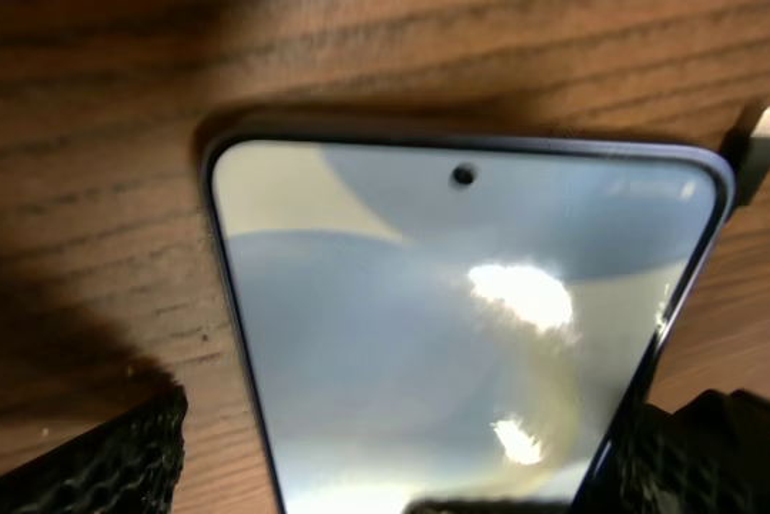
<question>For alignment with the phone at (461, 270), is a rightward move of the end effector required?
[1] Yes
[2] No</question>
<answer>1</answer>
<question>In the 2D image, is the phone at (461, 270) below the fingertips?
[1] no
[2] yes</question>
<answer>1</answer>
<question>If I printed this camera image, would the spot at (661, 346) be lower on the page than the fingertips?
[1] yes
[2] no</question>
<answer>2</answer>
